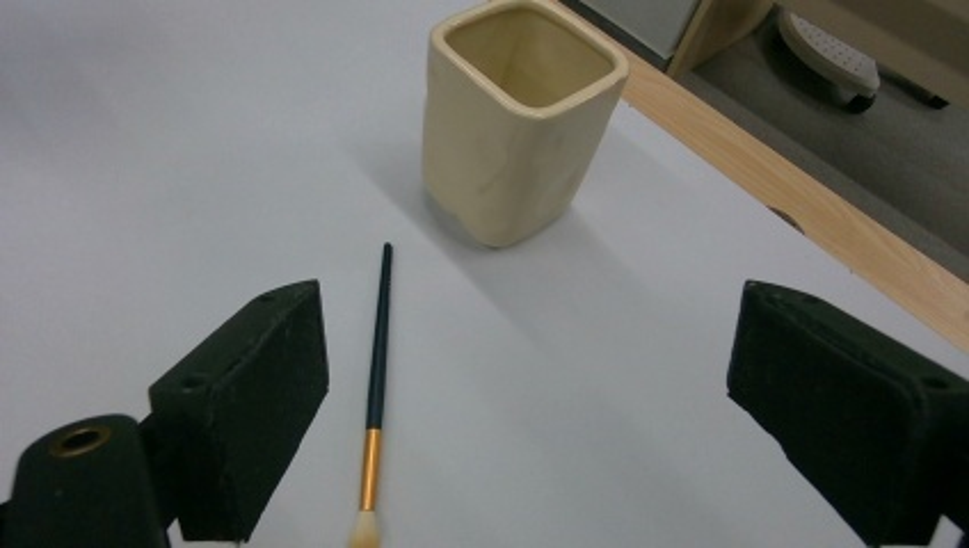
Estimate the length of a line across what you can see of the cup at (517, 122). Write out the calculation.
Actual size: about 9.5 cm
Endpoints: (429, 84), (592, 156)
Size in pixels = sqrt((592 - 429)^2 + (156 - 84)^2) = 178 px
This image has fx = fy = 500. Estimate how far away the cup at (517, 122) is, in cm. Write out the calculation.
Distance from the camera = focal length * actual size / size in pixels = 500 * 9.5 / 178 = 26.7 cm
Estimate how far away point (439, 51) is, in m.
0.23
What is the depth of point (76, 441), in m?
0.06
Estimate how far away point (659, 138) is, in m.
0.39
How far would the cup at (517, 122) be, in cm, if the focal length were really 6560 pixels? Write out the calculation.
Distance from the camera = focal length * actual size / size in pixels = 6560 * 9.5 / 178 = 350.1 cm
